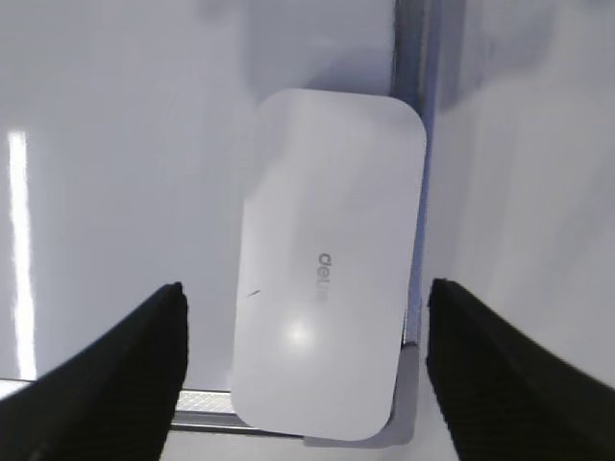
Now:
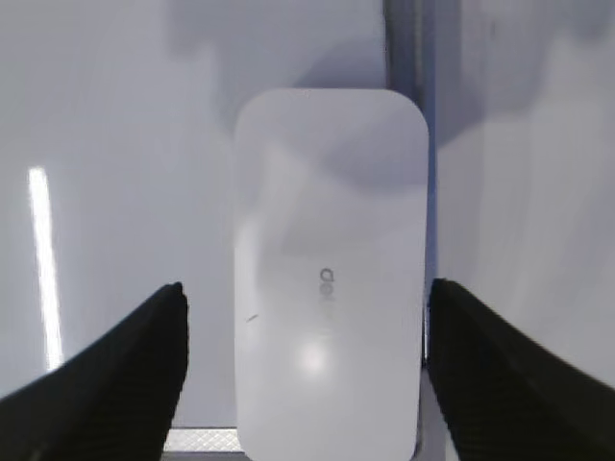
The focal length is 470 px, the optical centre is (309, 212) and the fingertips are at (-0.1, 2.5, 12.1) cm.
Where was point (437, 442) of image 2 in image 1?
[408, 411]
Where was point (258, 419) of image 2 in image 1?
[250, 386]
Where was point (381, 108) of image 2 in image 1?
[385, 114]
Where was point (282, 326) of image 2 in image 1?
[279, 302]
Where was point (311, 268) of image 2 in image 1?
[311, 253]
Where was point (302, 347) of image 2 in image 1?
[295, 323]
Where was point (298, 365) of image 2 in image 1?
[290, 340]
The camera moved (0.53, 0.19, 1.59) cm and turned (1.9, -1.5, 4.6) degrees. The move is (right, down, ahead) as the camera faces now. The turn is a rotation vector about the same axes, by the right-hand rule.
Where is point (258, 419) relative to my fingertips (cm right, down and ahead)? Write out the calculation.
In image 1: (250, 386)
Lens distortion: small
Without the rotation = (250, 386) rotated by (-1.9, 1.5, -4.6) degrees = (277, 407)
Shift in x = 277 - 258 = 19 px
Pixels from centre = 277 - 309 = -32 px
Depth = (focal length * move right - pixels from centre * move ahead) / shift = (470 * 0.53 - (-32) * 1.59) / 19 = (249.1 - (-50.88)) / 19 = 299.98 / 19 = 15.8 cm
Right of the camera = (x - centre x) * depth / focal length = (258 - 309) * 15.8 / 470 = -1.7 cm
Down from the camera = (y - centre y) * depth / focal length = (419 - 212) * 15.8 / 470 = 7.0 cm
From the fingertips = (right, down, depth) - fingertips = (-1.7, 7.0, 15.8) - (-0.1, 2.5, 12.1) = (-1.6, 4.5, 3.7) cm
Would closing now pinch that exact spot? no
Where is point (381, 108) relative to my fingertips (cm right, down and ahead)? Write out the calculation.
In image 1: (385, 114)
Lens distortion: small
Without the rotation = (385, 114) rotated by (-1.9, 1.5, -4.6) degrees = (390, 124)
Shift in y = 124 - 108 = 16 px
Pixels from centre = 124 - 212 = -88 px
Depth = (focal length * move down - pixels from centre * move ahead) / shift = (470 * 0.19 - (-88) * 1.59) / 16 = (89.3 - (-139.92)) / 16 = 229.22 / 16 = 14.3 cm
Right of the camera = (x - centre x) * depth / focal length = (381 - 309) * 14.3 / 470 = 2.2 cm
Down from the camera = (y - centre y) * depth / focal length = (108 - 212) * 14.3 / 470 = -3.2 cm
From the fingertips = (right, down, depth) - fingertips = (2.2, -3.2, 14.3) - (-0.1, 2.5, 12.1) = (2.3, -5.7, 2.2) cm
Would closing now pinch that exact spot? no
